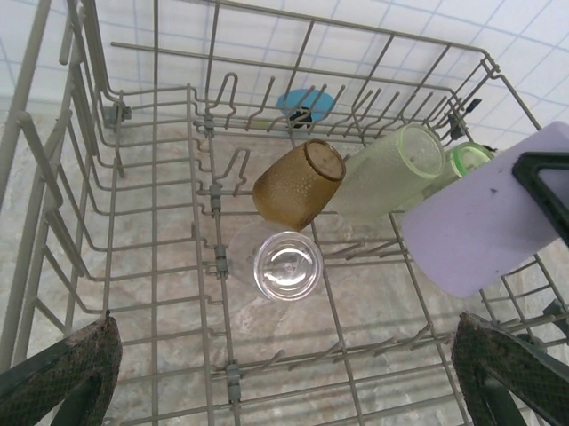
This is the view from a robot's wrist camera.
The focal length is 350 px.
in this photo, which way does the amber cup have to slide to end up at the dish rack seen at 147,172: right or left?
left
Is the gripper opening of 9 cm too narrow to fit around the amber cup? Answer yes or no.
no
